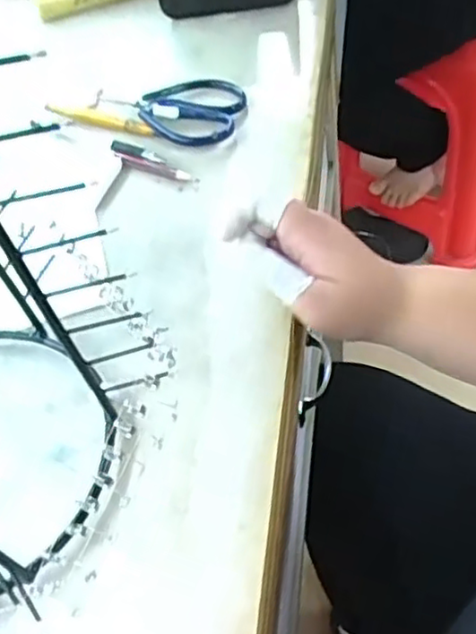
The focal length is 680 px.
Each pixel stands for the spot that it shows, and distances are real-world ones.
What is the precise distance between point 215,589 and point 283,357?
13.3cm

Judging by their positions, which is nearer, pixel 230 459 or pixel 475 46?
pixel 230 459

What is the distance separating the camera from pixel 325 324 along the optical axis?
1.291ft

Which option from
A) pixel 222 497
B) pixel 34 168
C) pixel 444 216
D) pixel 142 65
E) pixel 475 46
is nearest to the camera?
pixel 222 497

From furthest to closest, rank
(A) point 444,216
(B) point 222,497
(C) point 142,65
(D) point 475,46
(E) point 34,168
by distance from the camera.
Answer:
(A) point 444,216 → (D) point 475,46 → (C) point 142,65 → (E) point 34,168 → (B) point 222,497

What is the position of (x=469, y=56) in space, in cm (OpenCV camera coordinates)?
(38.7, -43.3, 113.5)

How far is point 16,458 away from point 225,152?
27.6 cm

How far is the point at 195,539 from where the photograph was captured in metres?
0.352

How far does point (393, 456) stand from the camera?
0.552 metres

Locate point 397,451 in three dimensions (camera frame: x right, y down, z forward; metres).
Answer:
(0.133, 0.113, 0.551)

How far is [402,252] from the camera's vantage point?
4.604 feet

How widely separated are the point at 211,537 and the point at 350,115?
3.661 ft

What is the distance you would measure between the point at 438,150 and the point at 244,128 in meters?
0.876

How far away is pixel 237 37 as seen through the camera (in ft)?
2.141

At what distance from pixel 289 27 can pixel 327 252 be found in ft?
1.170

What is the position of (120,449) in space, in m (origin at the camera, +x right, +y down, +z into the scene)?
(-0.067, 0.077, 0.395)

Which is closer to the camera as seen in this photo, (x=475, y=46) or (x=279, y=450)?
(x=279, y=450)

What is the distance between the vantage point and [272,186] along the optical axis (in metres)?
0.510

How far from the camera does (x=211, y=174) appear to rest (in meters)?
0.524

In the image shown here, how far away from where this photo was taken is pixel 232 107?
566mm

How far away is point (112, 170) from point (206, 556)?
32.1cm

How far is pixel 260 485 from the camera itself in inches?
14.17

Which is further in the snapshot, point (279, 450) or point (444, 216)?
point (444, 216)
